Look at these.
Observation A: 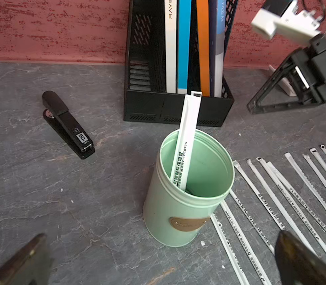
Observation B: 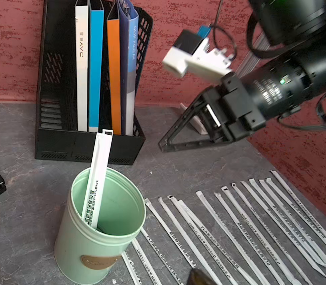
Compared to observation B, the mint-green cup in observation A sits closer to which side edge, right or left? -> right
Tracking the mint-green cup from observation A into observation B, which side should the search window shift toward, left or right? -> left
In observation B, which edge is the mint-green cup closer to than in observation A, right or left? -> left
